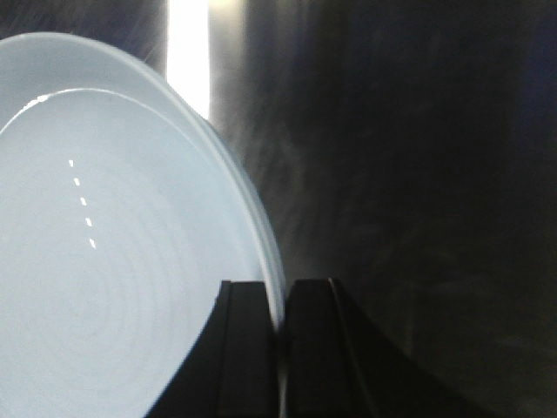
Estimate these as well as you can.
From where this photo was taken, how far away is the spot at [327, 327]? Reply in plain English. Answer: Along the camera's viewing axis, the spot at [327, 327] is 0.090 meters out.
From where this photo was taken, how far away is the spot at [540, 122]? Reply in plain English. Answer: Along the camera's viewing axis, the spot at [540, 122] is 0.224 meters out.
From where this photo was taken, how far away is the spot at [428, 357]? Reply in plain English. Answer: Along the camera's viewing axis, the spot at [428, 357] is 0.199 meters out.
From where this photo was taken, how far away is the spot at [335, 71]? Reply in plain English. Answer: Along the camera's viewing axis, the spot at [335, 71] is 0.265 meters out.
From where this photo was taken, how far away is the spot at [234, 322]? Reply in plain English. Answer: Along the camera's viewing axis, the spot at [234, 322] is 0.094 meters out.
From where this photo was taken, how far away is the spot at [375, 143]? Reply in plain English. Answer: Along the camera's viewing axis, the spot at [375, 143] is 0.241 meters out.
